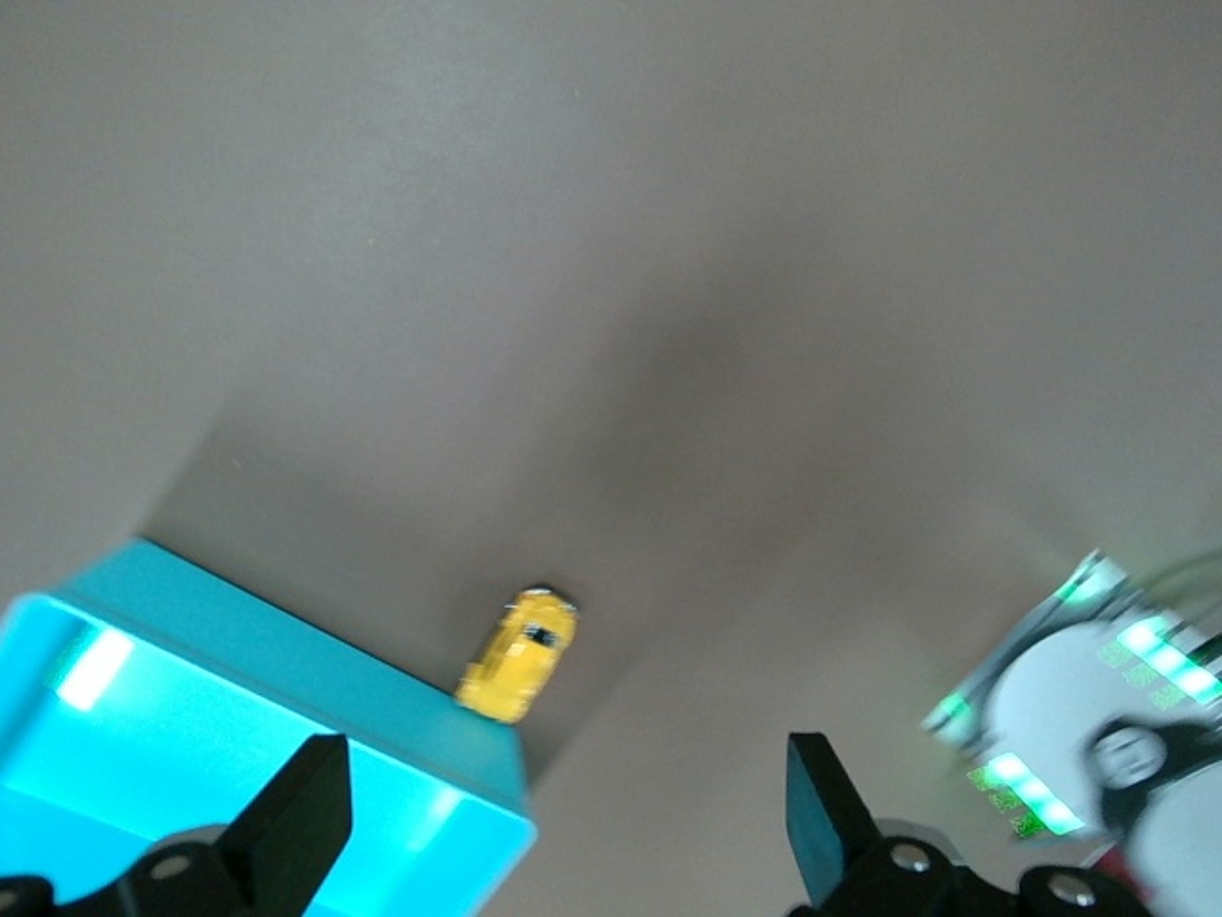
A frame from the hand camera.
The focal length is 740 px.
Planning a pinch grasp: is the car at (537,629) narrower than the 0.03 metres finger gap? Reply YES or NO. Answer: NO
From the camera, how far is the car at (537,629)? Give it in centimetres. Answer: 50.6
